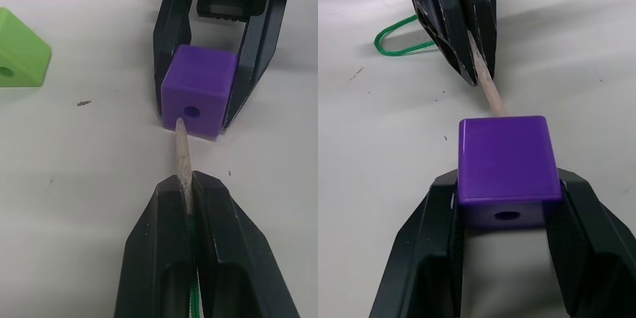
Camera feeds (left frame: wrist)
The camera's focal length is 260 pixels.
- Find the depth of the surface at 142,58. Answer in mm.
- I'd say 150 millimetres.
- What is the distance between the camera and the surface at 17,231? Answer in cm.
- I'd say 10.3 centimetres.
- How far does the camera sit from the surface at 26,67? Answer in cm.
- Looks like 13.3 centimetres.
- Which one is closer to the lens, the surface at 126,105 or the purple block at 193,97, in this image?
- The closer one is the purple block at 193,97.
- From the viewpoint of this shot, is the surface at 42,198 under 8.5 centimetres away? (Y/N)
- N
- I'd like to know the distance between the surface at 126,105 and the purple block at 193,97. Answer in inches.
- 1.6 inches or so.
